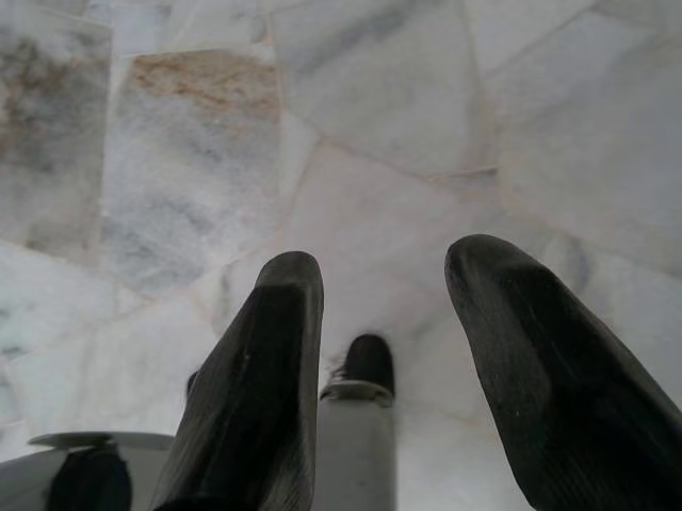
depth from camera for pixel <225, 176>
Answer in m.
=> 0.700
Which sits in front relative to the camera, pixel <514, 188> or pixel <70, 118>?
=> pixel <514, 188>
Please give distance of pixel <225, 176> from pixel <615, 314>. Answer in m.
=> 0.626
Which has the larger distance to the camera, pixel <615, 314> or pixel <77, 358>?
=> pixel <77, 358>
Need depth of pixel <113, 32> from the camera. Answer in m.
=> 0.748
